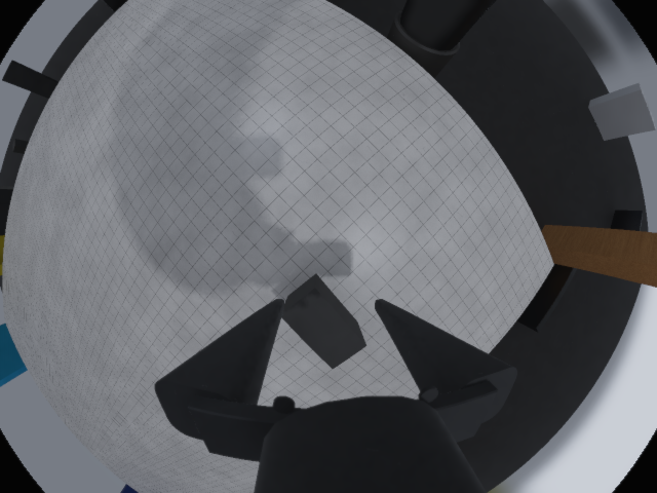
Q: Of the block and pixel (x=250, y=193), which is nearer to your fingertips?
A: The block.
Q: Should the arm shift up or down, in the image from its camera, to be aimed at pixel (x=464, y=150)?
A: Up.
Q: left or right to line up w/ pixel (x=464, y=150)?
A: Right.
